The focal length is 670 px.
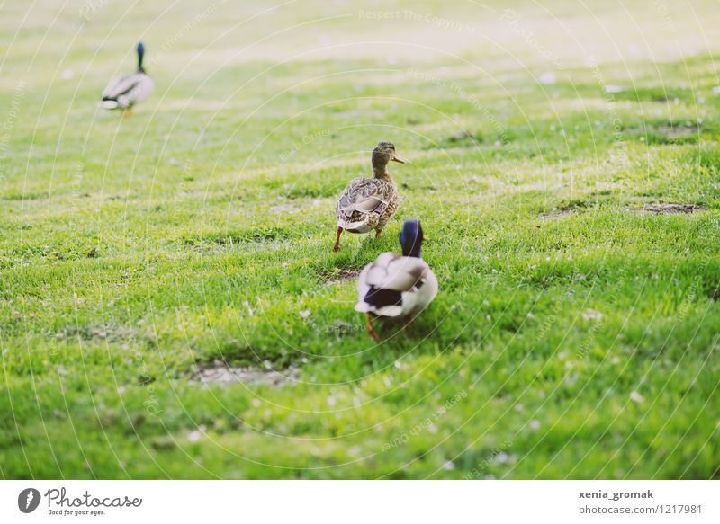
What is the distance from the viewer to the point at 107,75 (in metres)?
21.3

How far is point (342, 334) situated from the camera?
5.55 m

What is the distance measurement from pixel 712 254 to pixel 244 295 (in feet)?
14.4

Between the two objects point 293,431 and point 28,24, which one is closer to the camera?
point 293,431

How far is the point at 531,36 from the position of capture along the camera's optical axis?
77.7 ft

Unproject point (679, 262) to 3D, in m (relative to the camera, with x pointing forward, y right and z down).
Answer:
(6.02, 2.89, 0.00)

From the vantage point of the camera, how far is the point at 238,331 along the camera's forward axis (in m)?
5.62

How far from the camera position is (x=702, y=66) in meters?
16.5

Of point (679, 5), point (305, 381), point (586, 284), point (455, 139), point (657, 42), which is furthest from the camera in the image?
point (679, 5)

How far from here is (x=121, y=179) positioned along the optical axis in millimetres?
11086

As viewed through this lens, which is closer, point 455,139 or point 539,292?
point 539,292

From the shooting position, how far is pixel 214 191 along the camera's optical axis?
10.1 metres

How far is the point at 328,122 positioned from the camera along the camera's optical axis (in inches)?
547

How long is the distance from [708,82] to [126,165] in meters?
12.2

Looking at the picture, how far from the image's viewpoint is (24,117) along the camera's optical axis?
1670 centimetres

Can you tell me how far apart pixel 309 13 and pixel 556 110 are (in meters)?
20.5

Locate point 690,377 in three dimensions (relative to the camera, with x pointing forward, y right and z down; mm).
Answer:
(4578, 2274, 798)

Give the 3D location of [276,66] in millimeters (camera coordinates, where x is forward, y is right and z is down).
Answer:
(20812, -2603, -6105)

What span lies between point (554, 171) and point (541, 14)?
22483mm

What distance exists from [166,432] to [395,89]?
13.4 meters

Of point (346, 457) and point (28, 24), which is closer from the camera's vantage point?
point (346, 457)

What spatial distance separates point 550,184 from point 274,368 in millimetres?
5404

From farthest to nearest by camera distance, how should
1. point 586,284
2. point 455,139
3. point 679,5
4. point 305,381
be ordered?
point 679,5 > point 455,139 > point 586,284 > point 305,381
